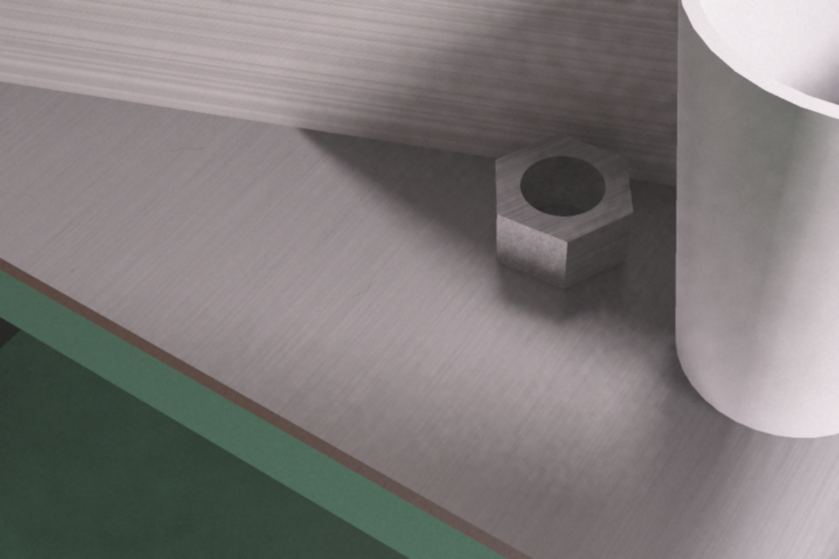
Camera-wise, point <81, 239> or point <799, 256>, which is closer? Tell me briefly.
Point <799, 256>, I think.
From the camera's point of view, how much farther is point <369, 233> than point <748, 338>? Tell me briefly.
2.7in behind.
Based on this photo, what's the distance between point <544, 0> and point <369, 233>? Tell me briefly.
Looks like 2.9in.
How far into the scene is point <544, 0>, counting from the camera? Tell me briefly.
Looks like 11.6in.
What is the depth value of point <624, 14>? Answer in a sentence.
Point <624, 14> sits about 11.4in away.
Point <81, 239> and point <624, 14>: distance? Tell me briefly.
Roughly 5.8in.
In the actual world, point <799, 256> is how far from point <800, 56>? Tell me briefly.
About 2.3in apart.
